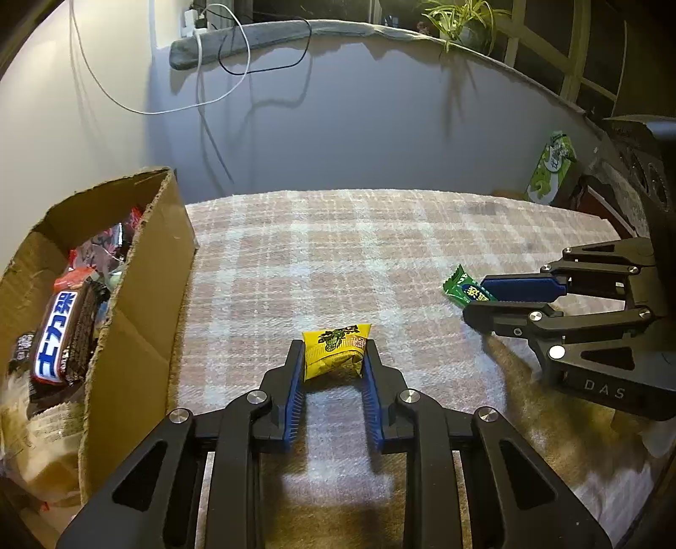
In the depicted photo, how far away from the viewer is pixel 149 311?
0.096 metres

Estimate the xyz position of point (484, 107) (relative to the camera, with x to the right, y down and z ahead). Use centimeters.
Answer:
(41.4, -47.0, 50.4)

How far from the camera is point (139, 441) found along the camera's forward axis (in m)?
0.065

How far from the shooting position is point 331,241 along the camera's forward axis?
0.177m

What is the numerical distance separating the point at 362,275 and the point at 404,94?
560 millimetres

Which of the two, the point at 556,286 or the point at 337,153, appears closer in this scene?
the point at 556,286

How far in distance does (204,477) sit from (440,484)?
0.104 m

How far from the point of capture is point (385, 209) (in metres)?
0.205

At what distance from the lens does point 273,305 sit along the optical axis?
144 mm

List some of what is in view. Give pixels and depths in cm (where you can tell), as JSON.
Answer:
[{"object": "yellow snack packet", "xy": [335, 350], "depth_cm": 10.8}, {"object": "potted plant", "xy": [460, 21]}, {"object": "white cable", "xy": [198, 85]}, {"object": "snack-filled cardboard box", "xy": [140, 295], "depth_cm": 8.8}, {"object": "black cable", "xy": [270, 69]}, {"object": "table", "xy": [380, 236], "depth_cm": 18.3}]

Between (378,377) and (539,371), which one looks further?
(539,371)

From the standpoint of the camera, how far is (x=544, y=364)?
0.253 feet

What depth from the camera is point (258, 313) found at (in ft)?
0.461

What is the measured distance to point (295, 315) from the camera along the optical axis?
0.141 m

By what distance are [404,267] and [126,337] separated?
0.159m

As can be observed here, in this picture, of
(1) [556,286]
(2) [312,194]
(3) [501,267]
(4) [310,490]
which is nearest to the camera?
(4) [310,490]

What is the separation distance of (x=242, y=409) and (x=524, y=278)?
6.28 inches

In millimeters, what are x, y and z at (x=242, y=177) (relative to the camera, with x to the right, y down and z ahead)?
(-231, -260, 596)
